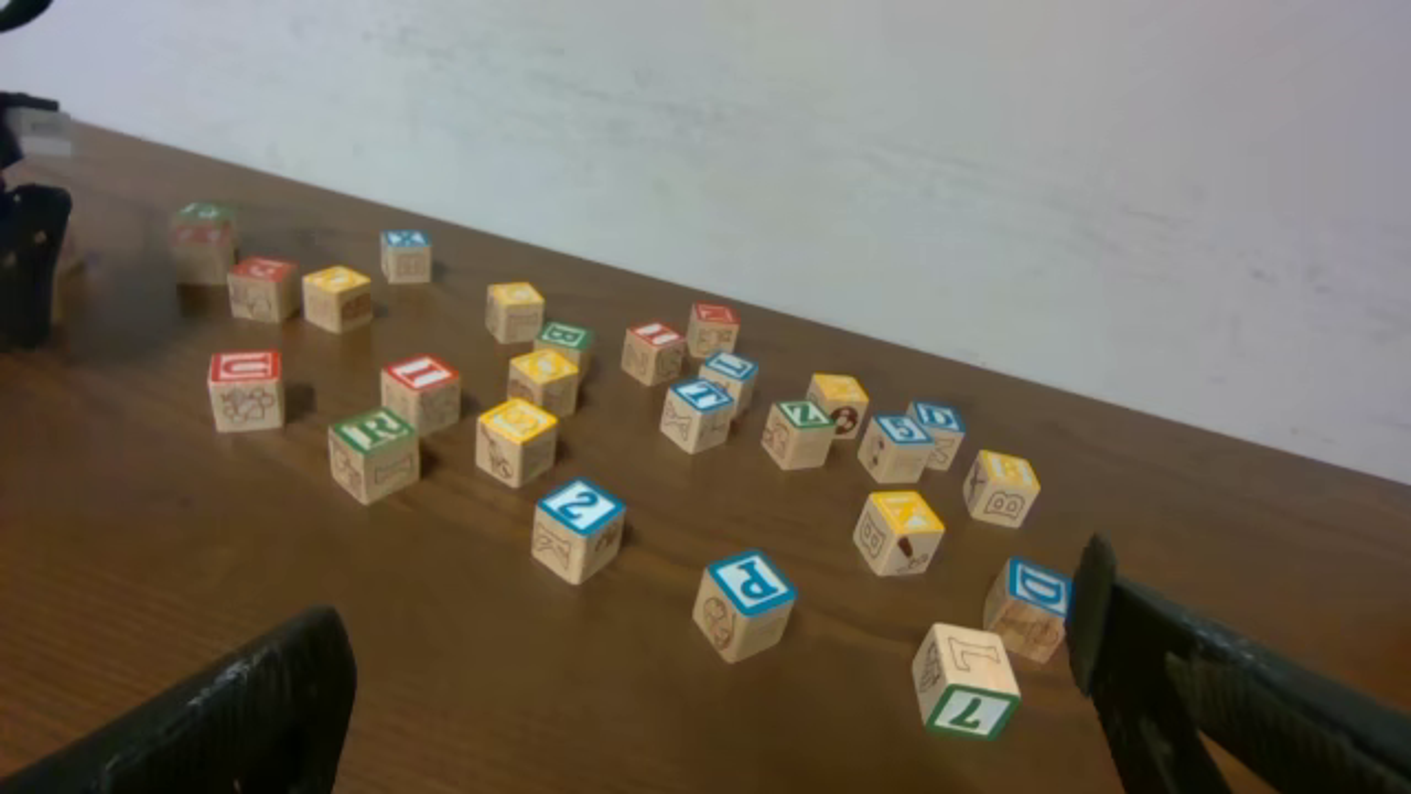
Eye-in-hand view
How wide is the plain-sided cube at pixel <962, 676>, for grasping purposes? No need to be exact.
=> It measures about 41 mm.
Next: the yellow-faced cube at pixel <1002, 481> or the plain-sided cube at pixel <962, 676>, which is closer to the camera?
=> The plain-sided cube is closer to the camera.
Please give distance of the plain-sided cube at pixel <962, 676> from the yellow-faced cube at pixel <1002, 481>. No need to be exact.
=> Estimated: 158 mm.
